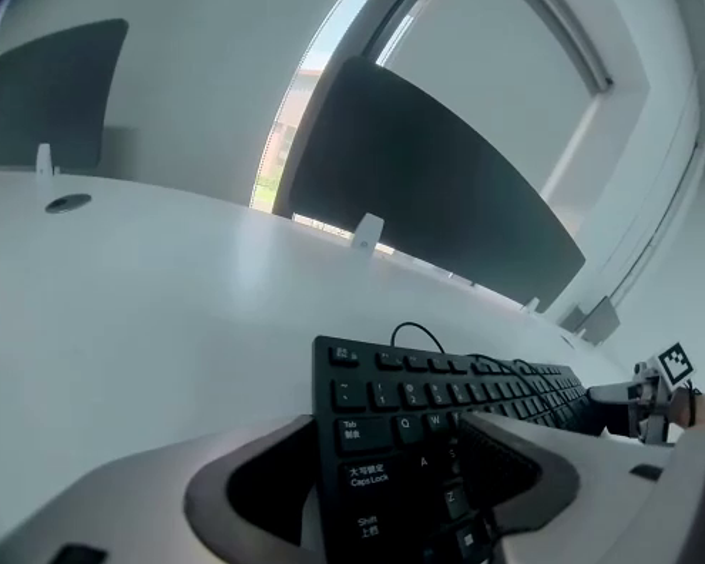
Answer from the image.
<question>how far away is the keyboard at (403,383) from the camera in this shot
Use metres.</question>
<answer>0.106 metres.</answer>
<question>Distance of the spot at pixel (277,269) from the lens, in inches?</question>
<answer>8.5 inches.</answer>
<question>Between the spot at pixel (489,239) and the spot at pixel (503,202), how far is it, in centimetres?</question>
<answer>7.8 centimetres.</answer>
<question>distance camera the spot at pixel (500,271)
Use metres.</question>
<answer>0.423 metres.</answer>
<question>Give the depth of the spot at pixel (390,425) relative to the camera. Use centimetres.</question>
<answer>9.1 centimetres.</answer>
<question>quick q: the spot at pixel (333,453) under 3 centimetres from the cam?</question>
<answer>No.</answer>
